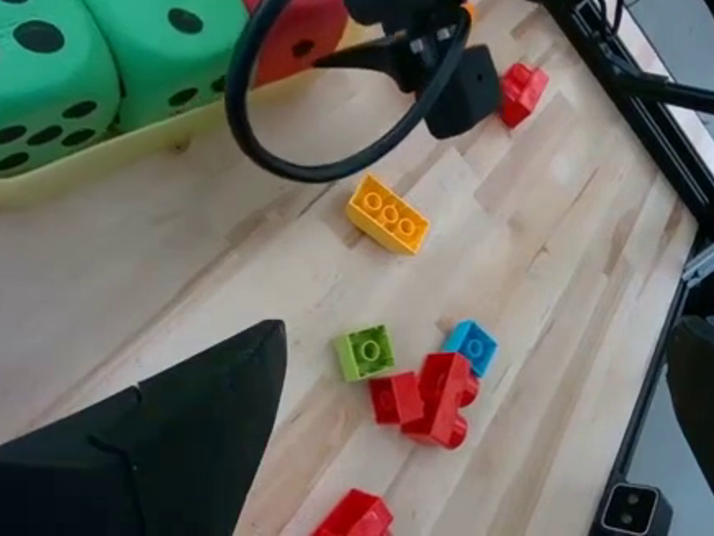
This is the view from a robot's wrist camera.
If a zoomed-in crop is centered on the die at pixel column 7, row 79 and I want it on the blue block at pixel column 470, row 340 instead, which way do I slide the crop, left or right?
right
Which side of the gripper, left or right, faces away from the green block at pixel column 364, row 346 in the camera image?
right
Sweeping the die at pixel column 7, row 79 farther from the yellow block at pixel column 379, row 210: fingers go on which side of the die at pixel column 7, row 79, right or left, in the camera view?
right
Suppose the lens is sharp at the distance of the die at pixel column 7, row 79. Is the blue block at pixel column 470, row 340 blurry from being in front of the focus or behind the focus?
behind the focus
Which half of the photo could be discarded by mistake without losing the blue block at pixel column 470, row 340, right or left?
left
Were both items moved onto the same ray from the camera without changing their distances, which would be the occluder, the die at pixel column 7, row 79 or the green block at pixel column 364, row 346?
the die
